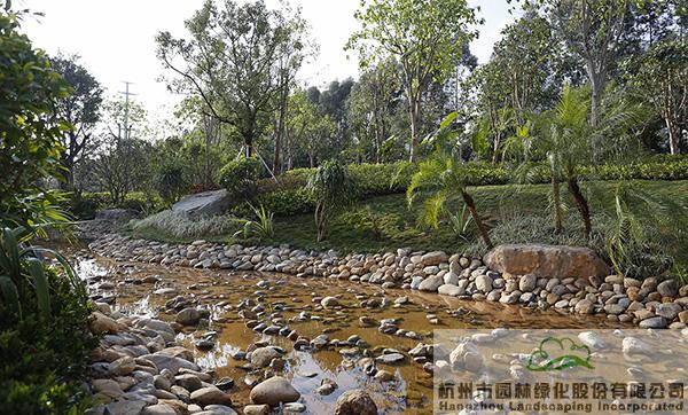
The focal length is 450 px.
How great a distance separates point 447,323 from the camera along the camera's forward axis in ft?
18.0

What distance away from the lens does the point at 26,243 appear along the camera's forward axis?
10.3ft

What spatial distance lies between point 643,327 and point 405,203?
626 centimetres

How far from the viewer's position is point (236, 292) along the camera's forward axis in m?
7.35

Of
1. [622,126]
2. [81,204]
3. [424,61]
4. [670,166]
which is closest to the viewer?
[622,126]

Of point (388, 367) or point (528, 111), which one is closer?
point (388, 367)

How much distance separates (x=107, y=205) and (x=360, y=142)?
1412cm

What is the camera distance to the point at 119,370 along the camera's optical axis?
3.05m

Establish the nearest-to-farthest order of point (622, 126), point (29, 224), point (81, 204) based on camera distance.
point (29, 224) → point (622, 126) → point (81, 204)

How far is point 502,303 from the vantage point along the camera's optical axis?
255 inches

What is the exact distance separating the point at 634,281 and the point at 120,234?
13.5 metres

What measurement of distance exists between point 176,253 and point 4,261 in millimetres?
8735

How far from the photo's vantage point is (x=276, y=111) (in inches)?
843

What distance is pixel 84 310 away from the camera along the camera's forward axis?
302 centimetres

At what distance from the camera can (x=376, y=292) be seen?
7297mm

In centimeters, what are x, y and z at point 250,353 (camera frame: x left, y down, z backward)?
(90, 140, -434)

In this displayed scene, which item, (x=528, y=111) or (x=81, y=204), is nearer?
(x=528, y=111)

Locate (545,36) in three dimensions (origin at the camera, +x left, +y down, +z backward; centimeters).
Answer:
(-666, -568, -1501)

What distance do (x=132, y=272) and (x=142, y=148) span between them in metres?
12.5

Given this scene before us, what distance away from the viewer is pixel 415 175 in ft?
24.9

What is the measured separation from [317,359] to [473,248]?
4.37 m

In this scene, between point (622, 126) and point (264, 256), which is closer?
point (622, 126)

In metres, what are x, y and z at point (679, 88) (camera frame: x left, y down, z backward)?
(-12.69, -4.49, -17.14)
